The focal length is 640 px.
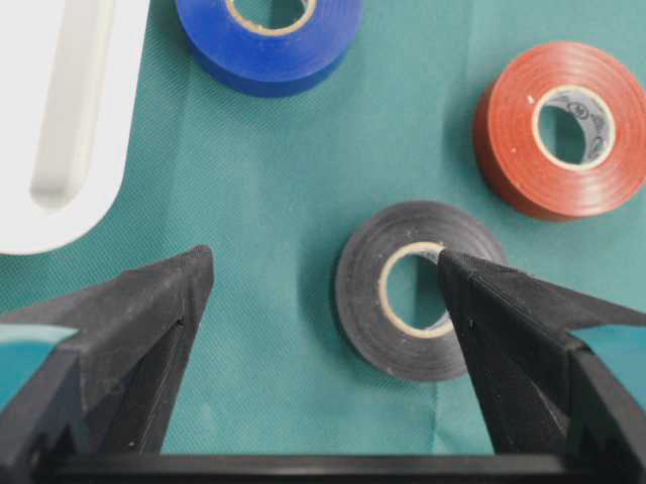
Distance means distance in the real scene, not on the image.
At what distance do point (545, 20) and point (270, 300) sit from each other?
0.585 feet

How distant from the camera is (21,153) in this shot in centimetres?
24.8

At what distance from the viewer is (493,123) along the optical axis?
260mm

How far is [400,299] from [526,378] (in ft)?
0.425

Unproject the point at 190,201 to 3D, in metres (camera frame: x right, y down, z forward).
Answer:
(-0.049, -0.015, 0.256)

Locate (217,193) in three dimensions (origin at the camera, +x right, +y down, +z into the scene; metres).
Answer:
(-0.038, -0.018, 0.258)

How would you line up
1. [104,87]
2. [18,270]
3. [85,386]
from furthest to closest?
[18,270] → [104,87] → [85,386]

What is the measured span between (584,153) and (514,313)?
0.624 feet

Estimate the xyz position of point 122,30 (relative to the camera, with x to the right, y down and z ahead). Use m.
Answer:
(-0.066, -0.072, 0.221)

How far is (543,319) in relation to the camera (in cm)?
11.0

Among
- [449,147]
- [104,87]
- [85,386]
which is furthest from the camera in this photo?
[449,147]

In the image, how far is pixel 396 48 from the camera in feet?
0.914

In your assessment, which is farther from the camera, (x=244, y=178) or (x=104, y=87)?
(x=244, y=178)

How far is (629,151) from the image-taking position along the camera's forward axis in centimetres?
26.5

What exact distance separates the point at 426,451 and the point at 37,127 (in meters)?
0.198

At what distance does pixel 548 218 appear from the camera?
0.885ft

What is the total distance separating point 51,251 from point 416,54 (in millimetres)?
171

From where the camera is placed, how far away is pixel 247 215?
0.848ft

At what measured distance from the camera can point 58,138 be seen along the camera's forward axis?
25.0cm

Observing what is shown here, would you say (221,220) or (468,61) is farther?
(468,61)

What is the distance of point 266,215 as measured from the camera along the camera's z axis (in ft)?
0.851

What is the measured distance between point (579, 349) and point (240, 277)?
17.2cm

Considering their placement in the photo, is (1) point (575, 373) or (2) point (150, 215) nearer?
(1) point (575, 373)
